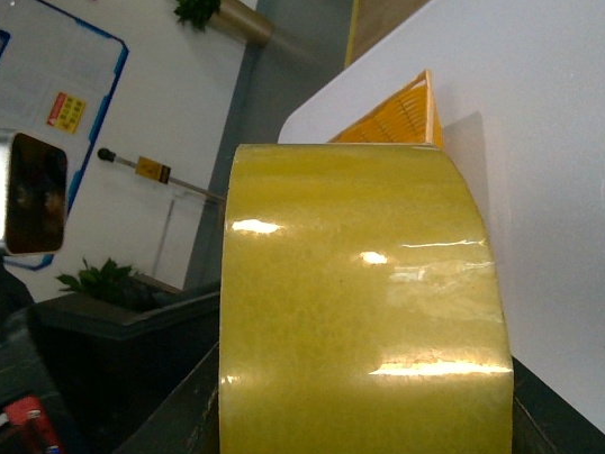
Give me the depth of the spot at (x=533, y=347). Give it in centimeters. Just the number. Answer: 36.4
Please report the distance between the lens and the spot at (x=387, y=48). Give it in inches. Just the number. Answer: 29.2
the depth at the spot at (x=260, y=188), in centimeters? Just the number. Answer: 8.3
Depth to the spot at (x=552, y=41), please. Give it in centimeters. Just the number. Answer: 45.8
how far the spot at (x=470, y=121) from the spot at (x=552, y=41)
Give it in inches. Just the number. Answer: 4.4
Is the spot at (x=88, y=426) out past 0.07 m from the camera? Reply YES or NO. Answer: YES
